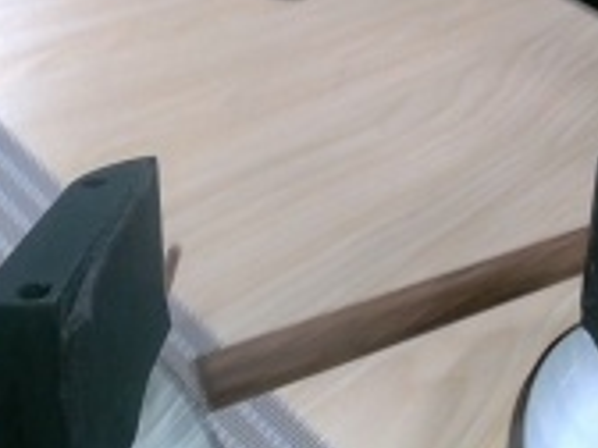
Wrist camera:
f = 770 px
From the look of it, the surface at (336,414) is 27.7 cm from the camera.
The depth of the surface at (258,87) is 42.2 cm.
Looking through the camera, the surface at (33,364) is about 6.7 cm away.
The range from the camera to the surface at (436,62) is 49.8 cm.
The surface at (539,414) has a depth from the camera of 25.8 cm.
The camera is separated from the surface at (250,197) by 35.1 cm.
